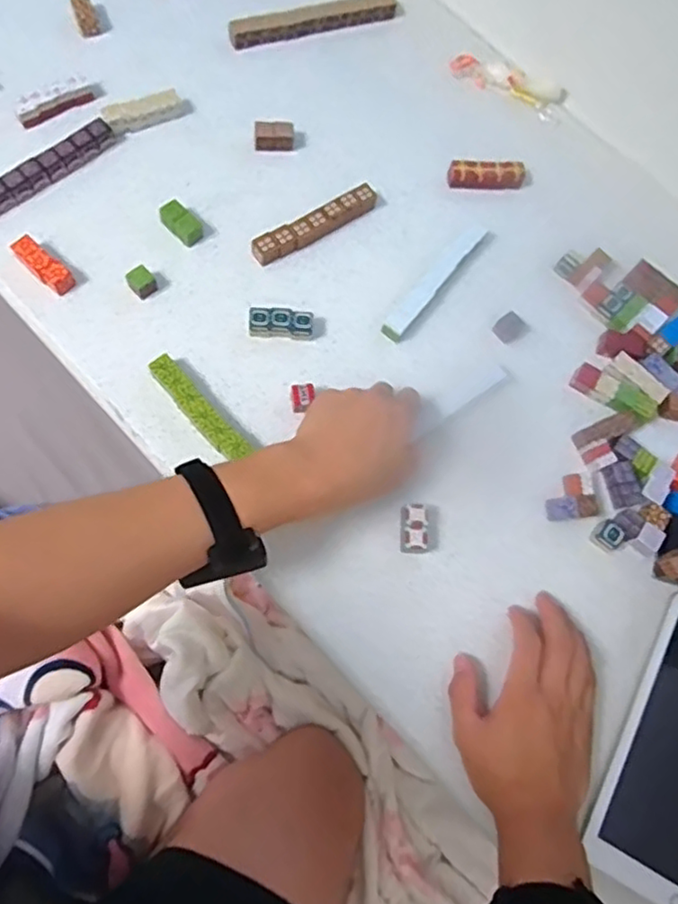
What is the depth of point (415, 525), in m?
0.563
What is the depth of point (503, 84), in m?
0.739
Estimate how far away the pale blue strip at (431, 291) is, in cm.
65.7
